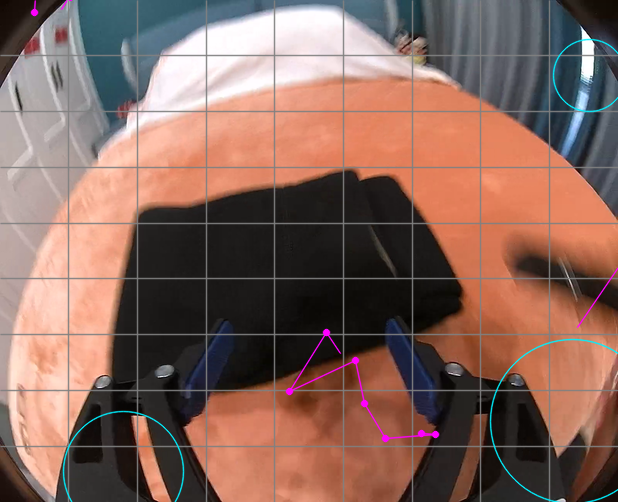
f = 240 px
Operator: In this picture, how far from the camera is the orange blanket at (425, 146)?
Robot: 384 mm
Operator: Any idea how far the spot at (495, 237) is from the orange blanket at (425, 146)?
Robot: 235 mm
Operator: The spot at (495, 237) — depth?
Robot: 243 mm
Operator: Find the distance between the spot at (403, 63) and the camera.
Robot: 769 mm
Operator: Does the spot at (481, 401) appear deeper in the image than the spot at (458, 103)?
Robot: no
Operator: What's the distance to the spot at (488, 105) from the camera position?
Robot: 671 mm
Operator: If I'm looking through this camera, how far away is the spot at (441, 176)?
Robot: 323 mm
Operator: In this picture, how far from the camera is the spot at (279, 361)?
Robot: 171 mm
